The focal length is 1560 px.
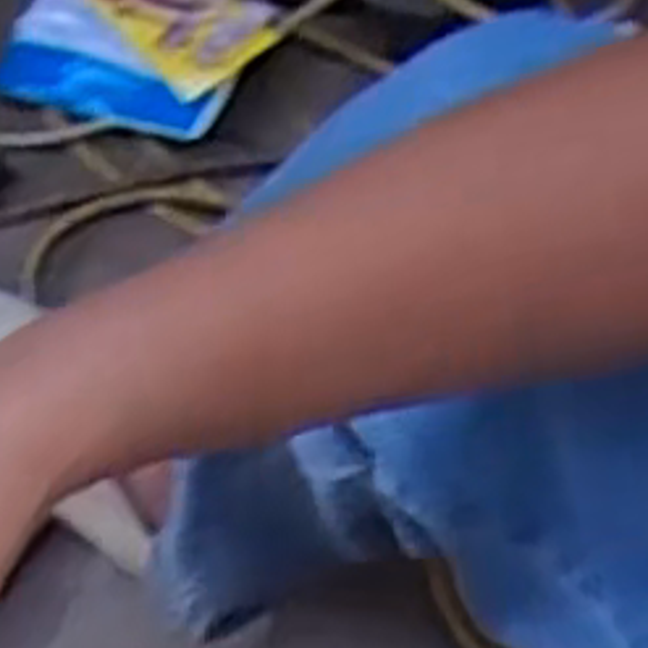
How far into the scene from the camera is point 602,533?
1.618 feet

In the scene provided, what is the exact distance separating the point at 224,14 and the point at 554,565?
647mm

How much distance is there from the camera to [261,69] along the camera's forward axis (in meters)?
1.07

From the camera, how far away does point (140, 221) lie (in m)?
1.04

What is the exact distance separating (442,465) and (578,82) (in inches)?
5.34

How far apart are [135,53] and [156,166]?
0.292ft

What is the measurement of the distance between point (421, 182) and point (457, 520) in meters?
0.15

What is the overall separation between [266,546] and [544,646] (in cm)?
21.7

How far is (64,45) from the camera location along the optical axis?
109.8 centimetres

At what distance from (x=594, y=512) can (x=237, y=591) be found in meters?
0.27

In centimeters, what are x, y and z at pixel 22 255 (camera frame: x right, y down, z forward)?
(-20.4, -4.6, 104.2)

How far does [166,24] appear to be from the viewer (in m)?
1.06

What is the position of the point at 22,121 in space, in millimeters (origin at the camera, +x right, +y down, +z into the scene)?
(-210, -141, 1071)

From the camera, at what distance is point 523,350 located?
0.39 meters

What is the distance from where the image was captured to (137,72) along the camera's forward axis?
1080 millimetres

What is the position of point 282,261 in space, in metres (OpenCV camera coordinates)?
(-0.010, -0.015, 0.364)

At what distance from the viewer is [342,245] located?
36.7cm

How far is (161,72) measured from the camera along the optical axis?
1065mm
